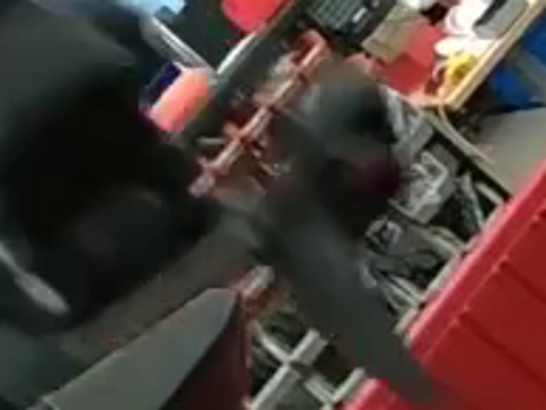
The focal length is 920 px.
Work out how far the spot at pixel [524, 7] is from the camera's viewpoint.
Around 220.4 centimeters.
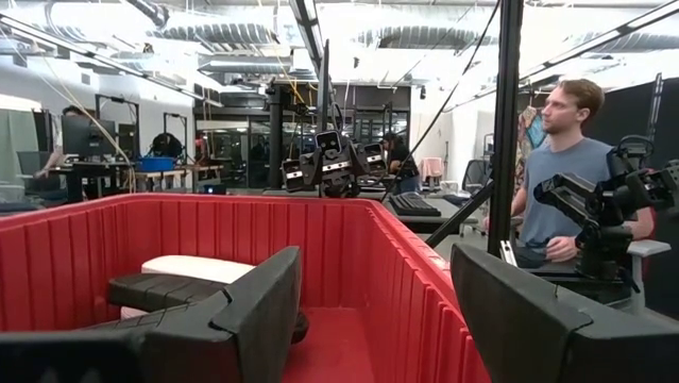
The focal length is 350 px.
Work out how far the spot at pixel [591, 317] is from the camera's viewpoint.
Around 6.0 centimeters.
